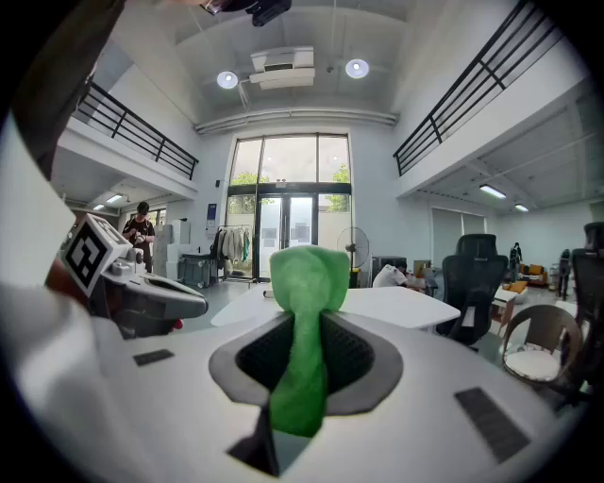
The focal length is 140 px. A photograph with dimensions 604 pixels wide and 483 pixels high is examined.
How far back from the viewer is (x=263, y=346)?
68 millimetres

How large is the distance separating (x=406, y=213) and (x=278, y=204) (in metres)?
3.410

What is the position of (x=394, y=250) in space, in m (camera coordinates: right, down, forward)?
(2.161, 0.276, 3.251)

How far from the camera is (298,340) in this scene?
3.76 inches

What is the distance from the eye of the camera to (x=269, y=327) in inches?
3.04

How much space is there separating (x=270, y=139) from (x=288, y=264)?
5.026 meters

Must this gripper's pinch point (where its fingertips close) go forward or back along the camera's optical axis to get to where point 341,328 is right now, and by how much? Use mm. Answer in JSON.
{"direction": "back", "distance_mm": 27}

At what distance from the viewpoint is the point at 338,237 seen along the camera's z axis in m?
3.658

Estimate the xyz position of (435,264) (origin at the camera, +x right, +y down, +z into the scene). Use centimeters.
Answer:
(360.6, 71.2, 319.1)

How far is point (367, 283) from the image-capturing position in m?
3.015

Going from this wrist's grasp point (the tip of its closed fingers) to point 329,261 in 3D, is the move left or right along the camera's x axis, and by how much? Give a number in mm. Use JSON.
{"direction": "right", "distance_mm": 26}

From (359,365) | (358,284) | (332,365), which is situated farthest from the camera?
(358,284)

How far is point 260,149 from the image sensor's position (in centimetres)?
383.4

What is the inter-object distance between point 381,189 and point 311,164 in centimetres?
201.9

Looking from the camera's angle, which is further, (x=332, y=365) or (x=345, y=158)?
(x=345, y=158)

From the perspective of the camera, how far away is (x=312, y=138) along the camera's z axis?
3.795 meters

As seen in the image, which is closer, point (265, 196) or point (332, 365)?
point (332, 365)

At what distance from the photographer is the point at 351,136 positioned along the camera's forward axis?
3.468 metres

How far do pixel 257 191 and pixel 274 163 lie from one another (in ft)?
3.149

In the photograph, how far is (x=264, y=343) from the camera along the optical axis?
0.069 metres

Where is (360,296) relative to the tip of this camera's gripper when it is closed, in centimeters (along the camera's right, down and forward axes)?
(35.1, 31.8, 74.7)

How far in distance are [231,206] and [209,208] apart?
648 millimetres

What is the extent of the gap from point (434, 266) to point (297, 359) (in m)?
4.783

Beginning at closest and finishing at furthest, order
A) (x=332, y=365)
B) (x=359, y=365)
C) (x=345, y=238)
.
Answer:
(x=359, y=365) < (x=332, y=365) < (x=345, y=238)

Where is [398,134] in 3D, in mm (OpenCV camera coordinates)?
(2580, -2991, 3081)

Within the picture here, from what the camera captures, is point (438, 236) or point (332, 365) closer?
point (332, 365)

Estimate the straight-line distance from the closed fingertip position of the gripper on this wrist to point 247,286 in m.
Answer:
3.653
